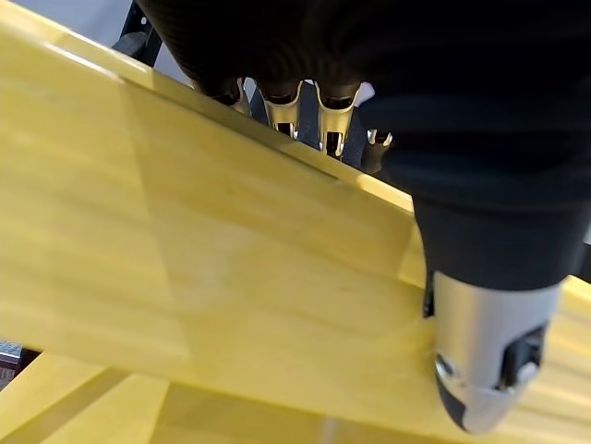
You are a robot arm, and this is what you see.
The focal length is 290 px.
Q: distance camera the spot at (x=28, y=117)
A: About 0.070 m.
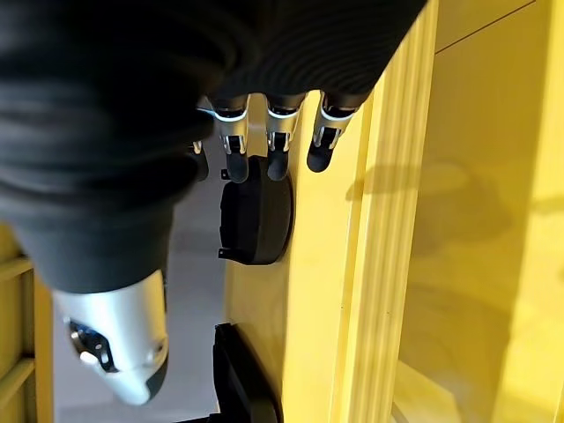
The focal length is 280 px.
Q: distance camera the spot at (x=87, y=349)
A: About 0.069 m.
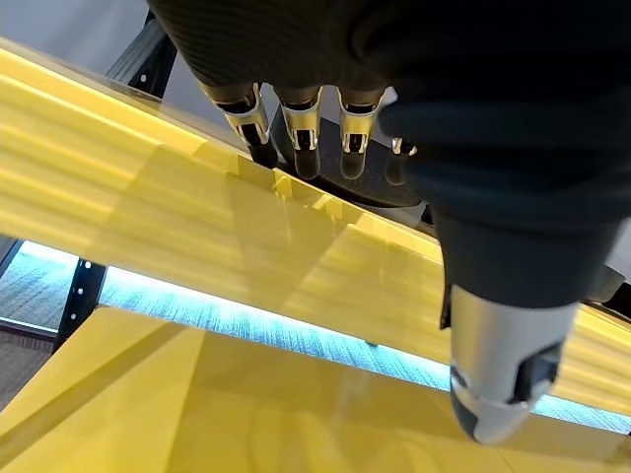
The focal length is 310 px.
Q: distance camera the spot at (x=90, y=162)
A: About 0.124 m.
